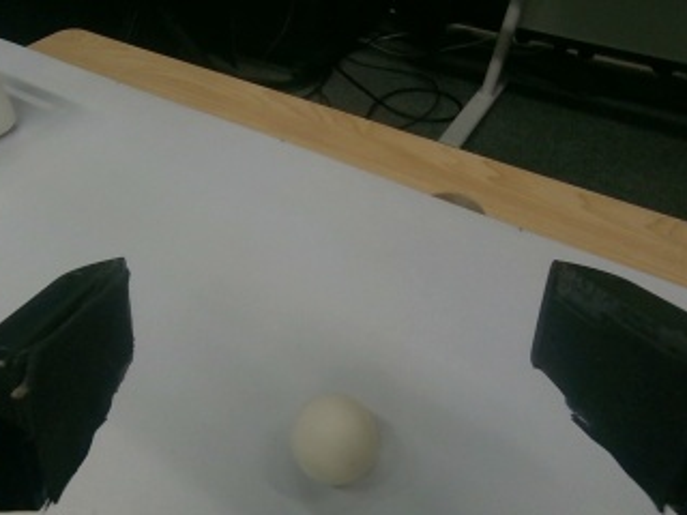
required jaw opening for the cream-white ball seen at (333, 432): 38 mm
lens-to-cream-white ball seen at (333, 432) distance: 201 mm
